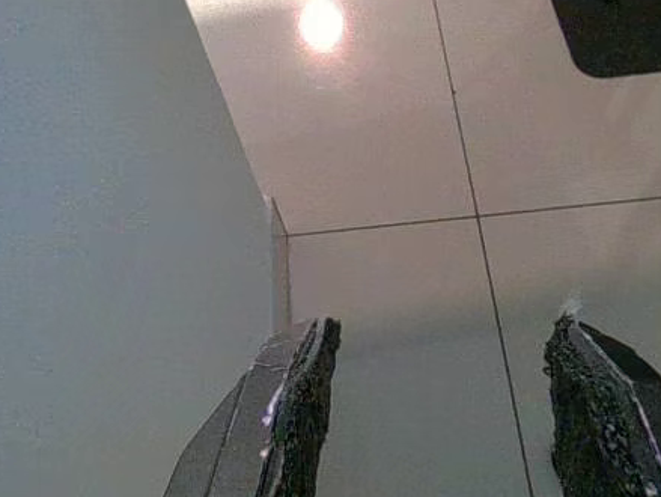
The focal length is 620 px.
* **estimated depth of the point at (295,223):** 0.898 m
* **the point at (259,452)/the point at (557,59) closer to camera:** The point at (259,452)
* **est. distance the point at (572,213) to the point at (413,205):** 0.227 m
* **the point at (572,213) distance to camera:** 0.865 m
* **Euclidean distance the point at (259,452) to the point at (295,223):** 0.827 m
